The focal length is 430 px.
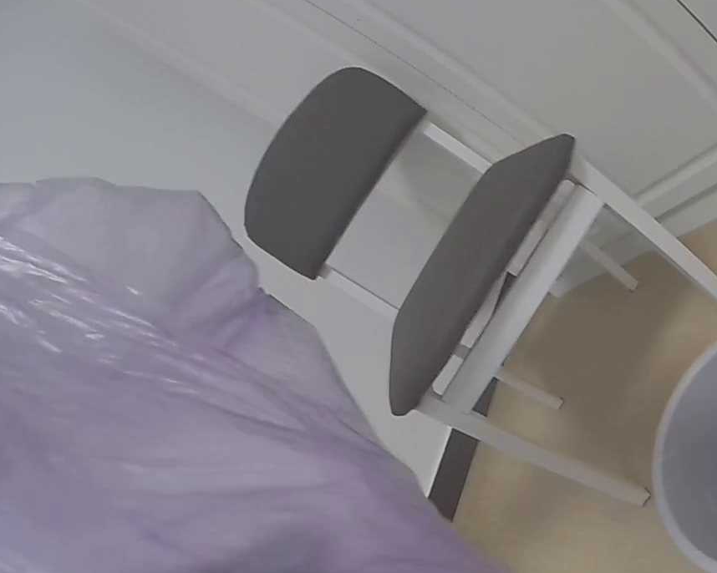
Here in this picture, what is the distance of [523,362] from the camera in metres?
1.169

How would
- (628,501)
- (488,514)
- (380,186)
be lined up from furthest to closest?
(380,186)
(488,514)
(628,501)

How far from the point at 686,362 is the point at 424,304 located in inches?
18.34

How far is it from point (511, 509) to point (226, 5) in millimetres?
1253

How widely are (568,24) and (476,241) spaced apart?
0.386 meters

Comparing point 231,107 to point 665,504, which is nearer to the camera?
point 665,504

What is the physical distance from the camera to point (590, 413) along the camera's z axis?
0.770m

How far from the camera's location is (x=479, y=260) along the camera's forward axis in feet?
1.526

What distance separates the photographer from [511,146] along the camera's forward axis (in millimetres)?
808

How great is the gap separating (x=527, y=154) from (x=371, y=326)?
2.615 feet

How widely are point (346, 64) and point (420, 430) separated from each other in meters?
0.924

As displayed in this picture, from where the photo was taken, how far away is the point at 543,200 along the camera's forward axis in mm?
436

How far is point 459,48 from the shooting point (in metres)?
0.694

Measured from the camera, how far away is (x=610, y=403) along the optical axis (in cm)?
72.1

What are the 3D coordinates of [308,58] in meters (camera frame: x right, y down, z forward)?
(-0.125, -0.468, 0.883)

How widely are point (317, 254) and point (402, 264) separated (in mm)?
542

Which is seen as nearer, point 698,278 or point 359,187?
point 698,278

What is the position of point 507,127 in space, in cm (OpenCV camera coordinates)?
(26.9, -31.1, 77.5)

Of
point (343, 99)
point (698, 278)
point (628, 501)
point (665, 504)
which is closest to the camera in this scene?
point (665, 504)

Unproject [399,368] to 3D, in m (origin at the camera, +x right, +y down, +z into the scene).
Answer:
(0.049, 0.104, 0.552)

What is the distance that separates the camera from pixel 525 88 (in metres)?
0.687

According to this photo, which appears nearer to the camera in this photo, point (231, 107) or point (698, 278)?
point (698, 278)

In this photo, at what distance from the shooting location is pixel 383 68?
32.02 inches
